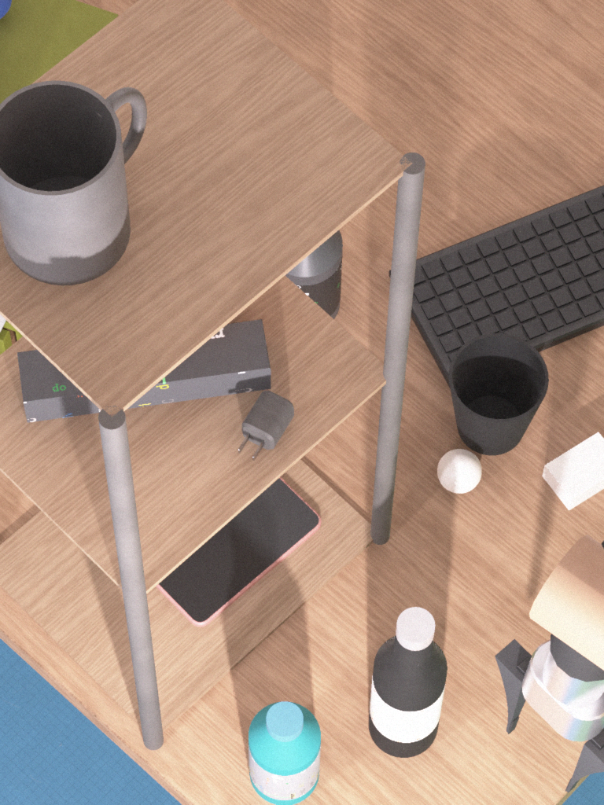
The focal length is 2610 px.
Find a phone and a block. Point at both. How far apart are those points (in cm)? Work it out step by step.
Phone: pixel (241, 553), depth ≈ 229.4 cm
Block: pixel (577, 472), depth ≈ 232.1 cm
Gap across the image ≈ 30.7 cm
Depth gap = 232.1 − 229.4 = 2.7 cm
Distance = √(gap across the image² + depth gap²) = √(30.7² + 2.7²) = 30.8 cm
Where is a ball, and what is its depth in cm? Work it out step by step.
Location: (459, 471)
Edge pixels: (437, 471), (481, 471)
Apparent size = 481 − 437 = 44 px
Real size ≈ 3.9 cm
Depth = focal length × real size ÷ apparent size = 2610 × 3.9 ÷ 44 = 231.3 cm
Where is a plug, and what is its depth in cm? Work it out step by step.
Location: (267, 421)
Edge pixels: (247, 416), (280, 436)
Apparent size = √((280 − 247)² + (436 − 416)²) = 39 px
Real size ≈ 2.9 cm
Depth = focal length × real size ÷ apparent size = 2610 × 2.9 ÷ 39 = 194.1 cm
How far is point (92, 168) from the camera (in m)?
1.730
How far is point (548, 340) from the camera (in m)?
2.392
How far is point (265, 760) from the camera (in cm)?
212.2
